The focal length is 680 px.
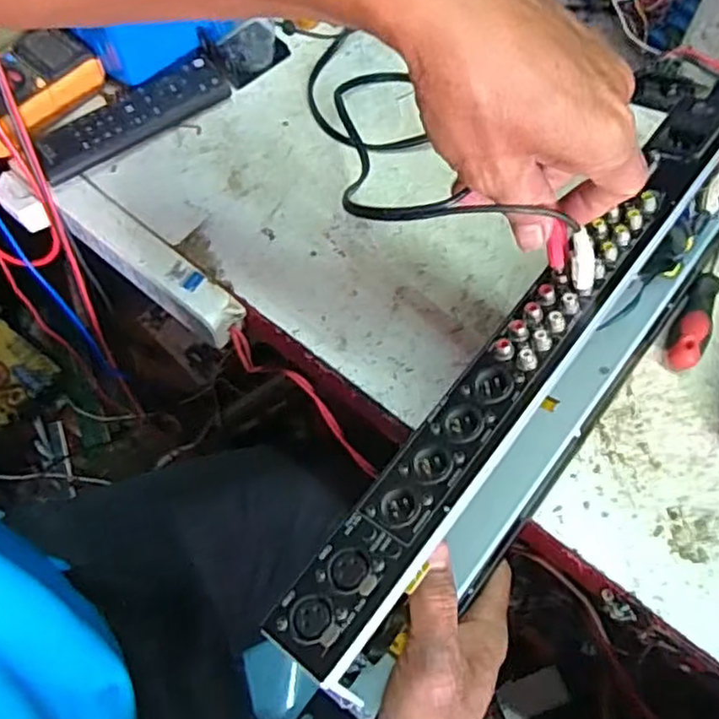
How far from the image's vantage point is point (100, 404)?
35.33 inches

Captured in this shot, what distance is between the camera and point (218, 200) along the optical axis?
1.732ft

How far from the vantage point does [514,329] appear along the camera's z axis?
362 millimetres

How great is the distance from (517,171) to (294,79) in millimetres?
342

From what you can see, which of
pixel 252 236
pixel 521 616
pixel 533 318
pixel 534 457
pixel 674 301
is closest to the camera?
pixel 533 318

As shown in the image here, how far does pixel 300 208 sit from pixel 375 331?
0.120 meters

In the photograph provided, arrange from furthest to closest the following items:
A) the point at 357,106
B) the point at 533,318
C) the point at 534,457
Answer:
the point at 357,106 → the point at 534,457 → the point at 533,318

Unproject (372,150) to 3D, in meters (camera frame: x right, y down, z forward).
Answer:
(0.010, -0.165, 0.543)

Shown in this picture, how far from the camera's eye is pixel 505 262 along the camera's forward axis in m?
0.509

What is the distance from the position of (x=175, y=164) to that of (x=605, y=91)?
363 millimetres

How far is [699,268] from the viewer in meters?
0.475

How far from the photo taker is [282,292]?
1.627 feet

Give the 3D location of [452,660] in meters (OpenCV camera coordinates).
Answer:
(0.047, 0.152, 0.338)

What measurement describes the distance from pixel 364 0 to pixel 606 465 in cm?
32.1

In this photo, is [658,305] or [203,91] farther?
[203,91]

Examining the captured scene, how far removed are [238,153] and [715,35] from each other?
1.211 ft

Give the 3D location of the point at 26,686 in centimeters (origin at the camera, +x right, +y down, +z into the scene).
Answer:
(-18.3, 18.0, 36.7)

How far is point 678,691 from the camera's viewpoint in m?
0.653

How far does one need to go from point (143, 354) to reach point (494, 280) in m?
0.561

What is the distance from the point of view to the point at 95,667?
0.407 meters

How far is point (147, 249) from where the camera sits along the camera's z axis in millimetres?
510

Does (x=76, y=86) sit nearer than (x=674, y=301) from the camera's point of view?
No

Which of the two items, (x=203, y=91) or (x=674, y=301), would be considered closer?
(x=674, y=301)
